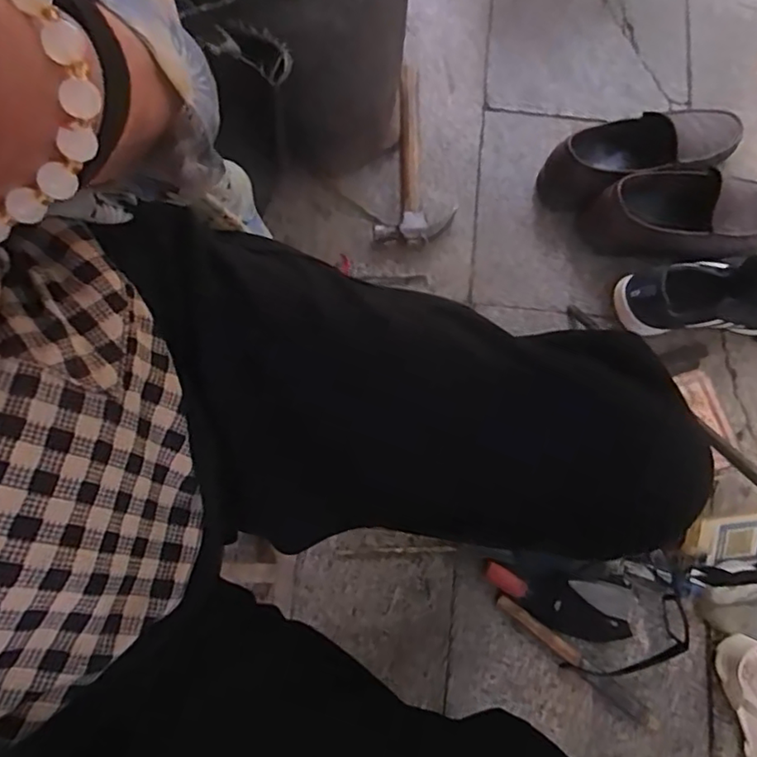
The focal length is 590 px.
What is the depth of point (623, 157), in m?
0.747
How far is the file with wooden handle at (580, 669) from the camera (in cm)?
65.7
